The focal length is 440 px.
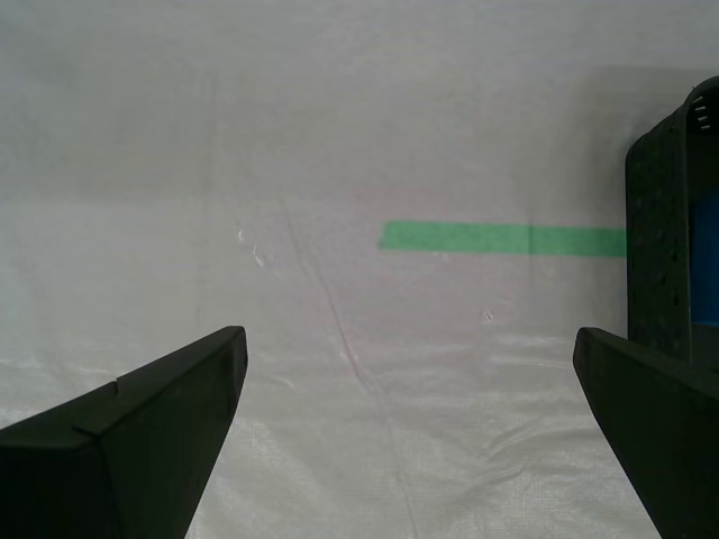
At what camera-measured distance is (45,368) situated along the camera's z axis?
26.4cm

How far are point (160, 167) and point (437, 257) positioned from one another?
18.3 centimetres

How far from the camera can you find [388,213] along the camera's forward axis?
0.275 meters

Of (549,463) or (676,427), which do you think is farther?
(549,463)

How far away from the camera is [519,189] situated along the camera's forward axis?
0.908 feet

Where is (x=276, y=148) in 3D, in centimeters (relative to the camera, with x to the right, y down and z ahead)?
(-5.8, -7.9, 27.8)

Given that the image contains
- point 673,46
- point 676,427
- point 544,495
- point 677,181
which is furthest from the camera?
point 673,46

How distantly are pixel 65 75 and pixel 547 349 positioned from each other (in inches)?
13.85

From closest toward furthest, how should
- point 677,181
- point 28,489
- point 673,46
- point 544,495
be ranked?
point 28,489 < point 677,181 < point 544,495 < point 673,46

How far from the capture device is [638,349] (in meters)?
0.090

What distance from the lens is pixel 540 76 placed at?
0.285 metres

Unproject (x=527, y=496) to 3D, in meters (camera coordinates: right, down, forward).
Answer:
(0.095, 0.133, 0.261)

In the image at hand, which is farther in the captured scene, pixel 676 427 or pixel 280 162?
pixel 280 162

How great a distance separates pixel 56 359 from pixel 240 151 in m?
0.169

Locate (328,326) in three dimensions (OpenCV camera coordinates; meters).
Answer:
(-0.024, 0.032, 0.268)

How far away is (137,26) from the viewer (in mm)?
285

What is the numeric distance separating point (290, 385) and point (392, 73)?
0.680ft

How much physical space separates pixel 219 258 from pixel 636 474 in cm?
24.0

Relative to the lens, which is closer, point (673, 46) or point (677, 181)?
point (677, 181)

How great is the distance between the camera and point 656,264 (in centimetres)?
24.2

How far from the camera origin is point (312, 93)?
282 mm

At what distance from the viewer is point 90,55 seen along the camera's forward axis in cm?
28.4

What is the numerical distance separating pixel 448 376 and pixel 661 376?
0.193 metres
